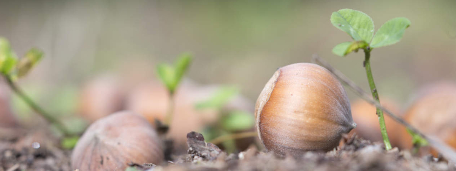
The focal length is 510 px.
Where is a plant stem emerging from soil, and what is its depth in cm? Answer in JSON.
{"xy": [376, 97], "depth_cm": 9.9}
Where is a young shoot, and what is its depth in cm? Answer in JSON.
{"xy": [367, 44], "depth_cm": 9.6}
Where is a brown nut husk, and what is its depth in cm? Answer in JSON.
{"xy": [302, 110], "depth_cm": 9.6}
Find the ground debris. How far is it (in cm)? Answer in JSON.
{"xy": [201, 148], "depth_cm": 9.8}
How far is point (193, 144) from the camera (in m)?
0.099
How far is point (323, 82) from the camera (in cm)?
9.9
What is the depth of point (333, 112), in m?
0.098
